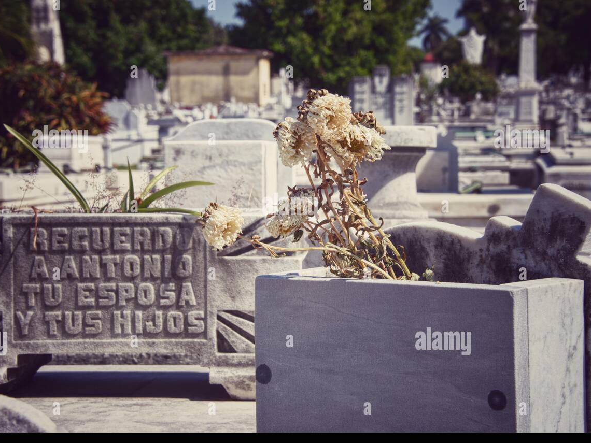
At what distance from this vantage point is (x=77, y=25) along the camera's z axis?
144 ft

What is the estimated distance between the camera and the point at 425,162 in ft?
36.3

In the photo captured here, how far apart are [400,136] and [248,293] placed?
2066 millimetres

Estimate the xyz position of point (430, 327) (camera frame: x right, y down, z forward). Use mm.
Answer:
(480, 378, 2714)

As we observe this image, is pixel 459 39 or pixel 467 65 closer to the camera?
pixel 467 65

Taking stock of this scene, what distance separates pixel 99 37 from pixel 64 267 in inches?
1683

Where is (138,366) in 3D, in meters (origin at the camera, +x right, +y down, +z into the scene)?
(-1.20, 1.11, 5.79)

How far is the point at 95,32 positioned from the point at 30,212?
4221 centimetres

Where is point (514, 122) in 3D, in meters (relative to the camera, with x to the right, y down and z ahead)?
(9.49, -4.32, 33.15)

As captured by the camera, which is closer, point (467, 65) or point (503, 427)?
point (503, 427)

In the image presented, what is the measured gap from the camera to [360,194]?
326 centimetres

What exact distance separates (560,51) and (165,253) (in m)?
64.1

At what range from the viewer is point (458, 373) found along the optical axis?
8.86 feet

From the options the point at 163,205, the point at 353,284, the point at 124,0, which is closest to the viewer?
the point at 353,284

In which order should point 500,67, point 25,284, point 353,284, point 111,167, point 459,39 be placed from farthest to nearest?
1. point 500,67
2. point 459,39
3. point 111,167
4. point 25,284
5. point 353,284

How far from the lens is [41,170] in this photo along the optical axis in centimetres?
1202

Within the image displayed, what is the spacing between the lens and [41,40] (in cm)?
4200

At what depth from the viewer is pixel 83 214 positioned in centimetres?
459

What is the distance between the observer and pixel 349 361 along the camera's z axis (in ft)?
9.49

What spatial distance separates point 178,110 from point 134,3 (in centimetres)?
1822

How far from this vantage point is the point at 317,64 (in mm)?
45754

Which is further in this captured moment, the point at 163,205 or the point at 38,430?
the point at 163,205
